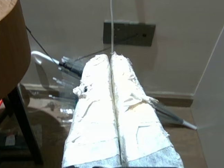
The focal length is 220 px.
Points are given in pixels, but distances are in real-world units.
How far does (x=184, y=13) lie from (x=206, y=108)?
1.150 feet

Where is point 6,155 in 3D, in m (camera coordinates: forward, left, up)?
(0.771, 0.384, -0.260)

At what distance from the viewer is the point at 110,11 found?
0.703 metres

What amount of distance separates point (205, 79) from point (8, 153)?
30.53 inches

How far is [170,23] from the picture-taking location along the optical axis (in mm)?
733

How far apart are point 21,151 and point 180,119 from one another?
0.624 meters

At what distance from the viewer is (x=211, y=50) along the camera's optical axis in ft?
2.647

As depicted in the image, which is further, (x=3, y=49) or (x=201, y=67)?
(x=201, y=67)

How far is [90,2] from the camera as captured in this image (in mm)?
681

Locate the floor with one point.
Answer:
[178,142]

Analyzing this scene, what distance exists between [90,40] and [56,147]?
0.423 metres

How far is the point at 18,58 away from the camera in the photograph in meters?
0.454

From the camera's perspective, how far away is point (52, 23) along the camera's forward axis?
2.419ft

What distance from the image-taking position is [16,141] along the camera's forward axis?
2.679ft

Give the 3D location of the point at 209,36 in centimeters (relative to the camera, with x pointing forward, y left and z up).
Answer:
(76.6, -32.4, 15.9)

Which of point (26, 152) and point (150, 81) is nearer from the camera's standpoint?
point (26, 152)

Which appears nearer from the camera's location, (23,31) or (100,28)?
(23,31)

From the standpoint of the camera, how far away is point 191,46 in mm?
797
